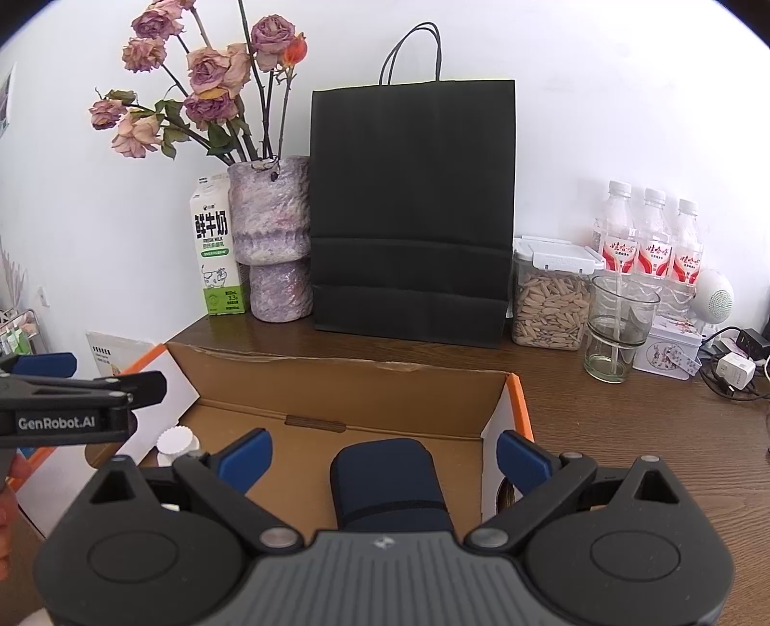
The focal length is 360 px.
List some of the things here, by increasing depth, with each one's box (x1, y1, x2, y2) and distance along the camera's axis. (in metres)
- white bottle cap: [156, 426, 200, 467], 0.264 m
- cardboard box: [168, 342, 532, 541], 0.308 m
- dried pink rose: [183, 88, 238, 130], 0.312 m
- dried pink rose: [112, 112, 161, 158], 0.316 m
- clear glass cup: [584, 274, 660, 383], 0.318 m
- white bottle cap: [644, 188, 666, 204], 0.353 m
- white bottle cap: [609, 180, 632, 197], 0.362 m
- clear plastic bottle: [635, 188, 673, 281], 0.369 m
- black paper bag: [309, 23, 515, 346], 0.383 m
- clear plastic food container: [512, 236, 605, 351], 0.383 m
- clear plastic bottle: [592, 181, 638, 274], 0.384 m
- milk carton: [190, 173, 249, 315], 0.528 m

